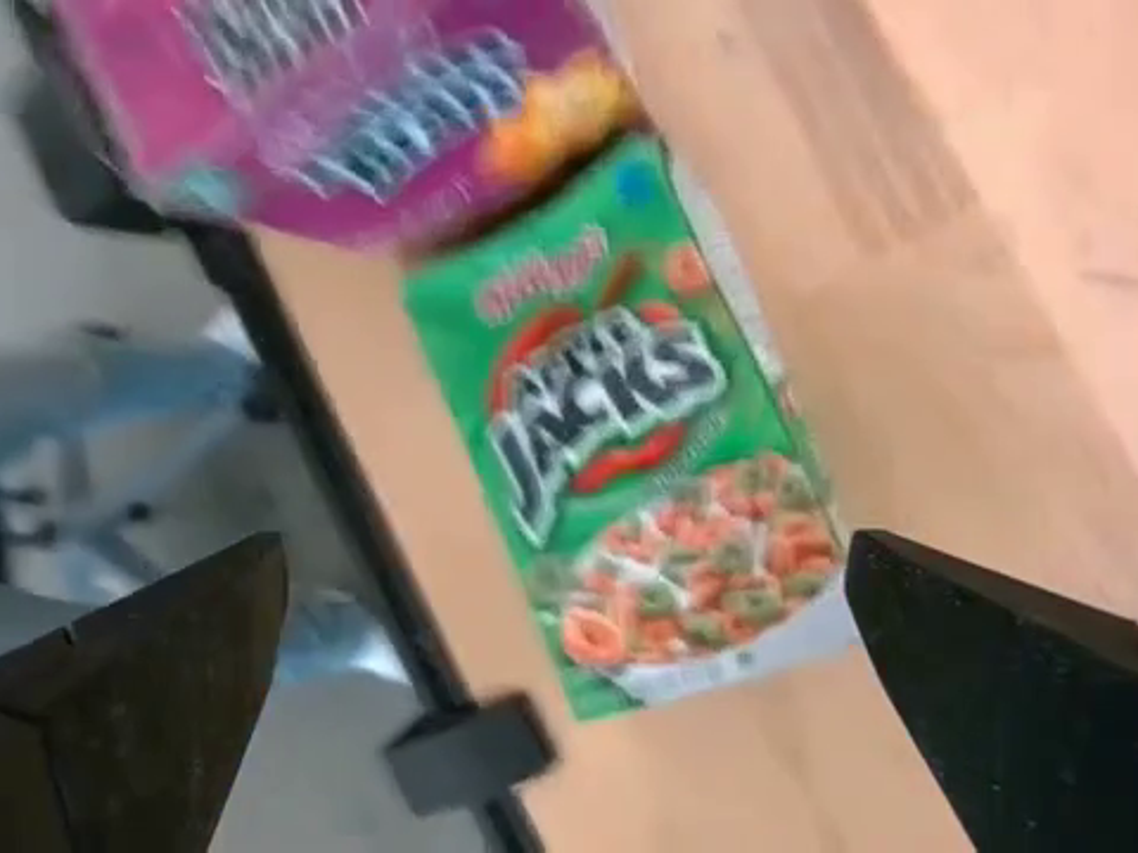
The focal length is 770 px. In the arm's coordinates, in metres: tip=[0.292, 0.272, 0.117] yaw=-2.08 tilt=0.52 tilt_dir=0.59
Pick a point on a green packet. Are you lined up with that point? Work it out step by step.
Green packet: at (638, 451)
Spot straight below the gripper: (674, 481)
Offset right in the picture ≈ -0.009 m
Offset up in the picture ≈ 0.005 m
Picture right, in the arm's axes = (cos(yaw), sin(yaw)) = (cos(-2.08), sin(-2.08)) = (-0.487, -0.873)
Picture up, in the arm's axes = (-sin(yaw), cos(yaw)) = (0.873, -0.487)
Move = offset right × picture right + offset up × picture up = -0.009 × (-0.487, -0.873) + 0.005 × (0.873, -0.487) = (0.009, 0.005) m
Goal = tip + move = (0.292, 0.272) + (0.009, 0.005) = (0.301, 0.277) m
Distance to move = √(0.009² + 0.005²) = 0.010 m
Lined up (within 0.02 m)? 0.010 < 0.02, so yes
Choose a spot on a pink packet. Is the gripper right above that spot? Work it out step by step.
Pink packet: at (323, 119)
Spot straight below the gripper: (674, 481)
Offset right in the picture ≈ -0.043 m
Offset up in the picture ≈ 0.064 m
Picture right, in the arm's axes = (cos(yaw), sin(yaw)) = (cos(-2.08), sin(-2.08)) = (-0.487, -0.873)
Picture up, in the arm's axes = (-sin(yaw), cos(yaw)) = (0.873, -0.487)
Move = offset right × picture right + offset up × picture up = -0.043 × (-0.487, -0.873) + 0.064 × (0.873, -0.487) = (0.077, 0.006) m
Goal = tip + move = (0.292, 0.272) + (0.077, 0.006) = (0.369, 0.278) m
Distance to move = √(0.077² + 0.006²) = 0.077 m
Lined up (within 0.02 m)? 0.077 ≥ 0.02, so no
